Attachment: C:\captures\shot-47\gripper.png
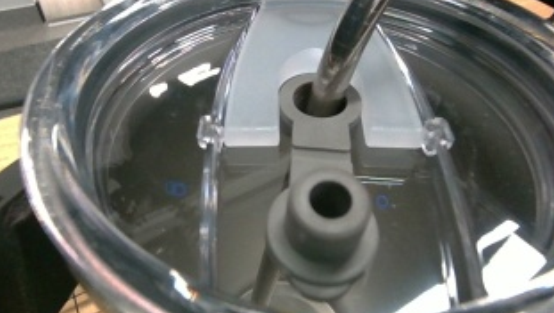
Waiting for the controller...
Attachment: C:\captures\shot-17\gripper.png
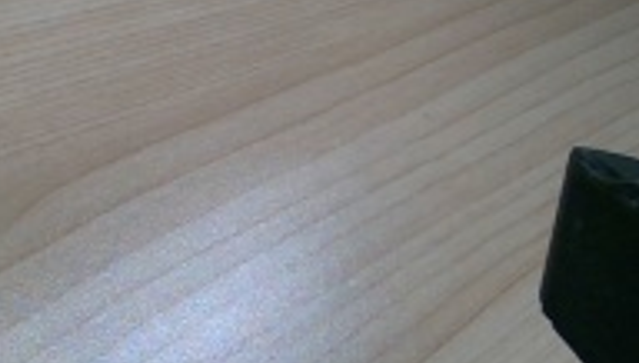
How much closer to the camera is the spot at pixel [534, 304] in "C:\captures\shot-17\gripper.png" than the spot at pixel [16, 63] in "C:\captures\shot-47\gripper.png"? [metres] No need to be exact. 1.1
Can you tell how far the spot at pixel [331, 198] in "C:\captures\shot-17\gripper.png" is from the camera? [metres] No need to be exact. 0.2
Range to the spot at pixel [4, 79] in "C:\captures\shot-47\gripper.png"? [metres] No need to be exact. 1.2
